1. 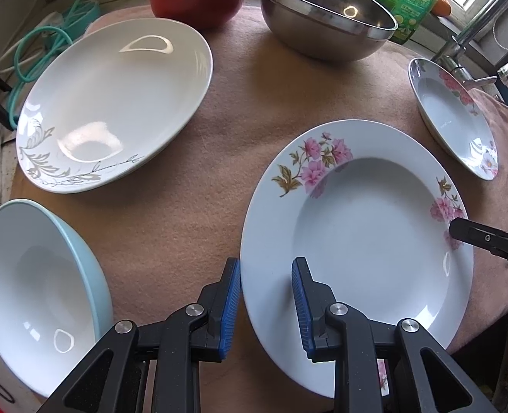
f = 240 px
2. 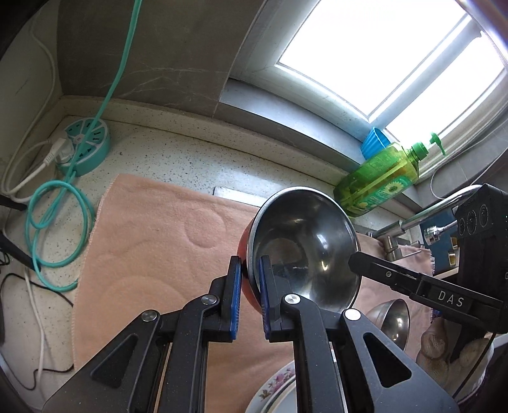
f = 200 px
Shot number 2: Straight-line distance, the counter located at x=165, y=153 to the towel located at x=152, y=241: 17.2 centimeters.
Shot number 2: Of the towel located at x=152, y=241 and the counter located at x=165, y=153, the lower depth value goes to the towel.
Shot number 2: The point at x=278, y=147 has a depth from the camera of 36.2 centimeters.
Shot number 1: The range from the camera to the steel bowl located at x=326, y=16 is 13.3 centimeters.
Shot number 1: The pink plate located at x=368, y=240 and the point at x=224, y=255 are 9.8 centimeters apart.
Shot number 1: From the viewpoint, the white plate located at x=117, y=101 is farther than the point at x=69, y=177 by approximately 2.8 centimeters.
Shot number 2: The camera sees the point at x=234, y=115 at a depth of 31.5 centimeters.
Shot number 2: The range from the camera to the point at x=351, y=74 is 33.1 centimeters.
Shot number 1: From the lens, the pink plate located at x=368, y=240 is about 15.1 centimeters away.
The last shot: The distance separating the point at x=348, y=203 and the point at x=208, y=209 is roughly 30.1 centimeters.
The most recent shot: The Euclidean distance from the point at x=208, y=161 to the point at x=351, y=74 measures 39.2 centimeters.
